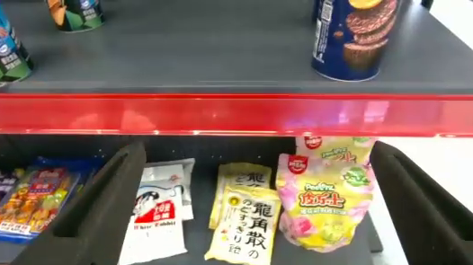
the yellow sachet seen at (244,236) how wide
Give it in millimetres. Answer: Roughly 118 millimetres.
